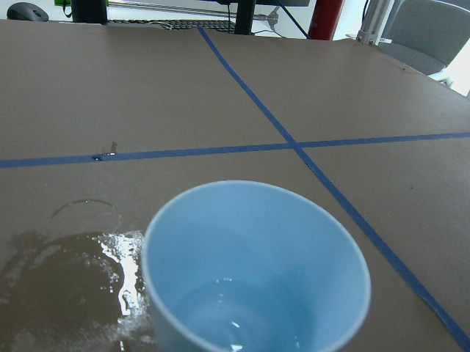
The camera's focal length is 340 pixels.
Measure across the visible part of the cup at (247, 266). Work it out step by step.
Real span ≈ 7.6 cm
Opposite edges: (142, 266), (366, 266)
Apparent span = 366 - 142 = 224 px
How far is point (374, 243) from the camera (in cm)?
25.2
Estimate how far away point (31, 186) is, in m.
0.242
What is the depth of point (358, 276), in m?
0.117
